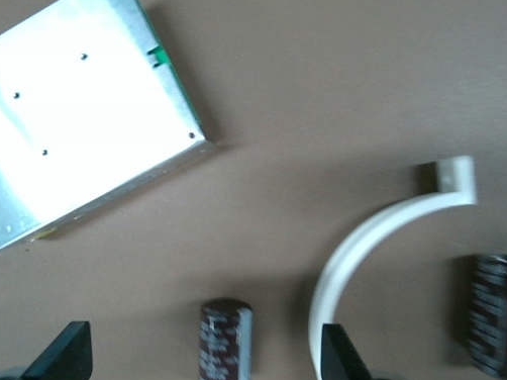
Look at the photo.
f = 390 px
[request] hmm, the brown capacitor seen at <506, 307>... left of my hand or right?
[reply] Right, no doubt.
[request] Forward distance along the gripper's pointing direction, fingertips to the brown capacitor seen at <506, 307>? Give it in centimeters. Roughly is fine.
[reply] Still 4 centimeters.
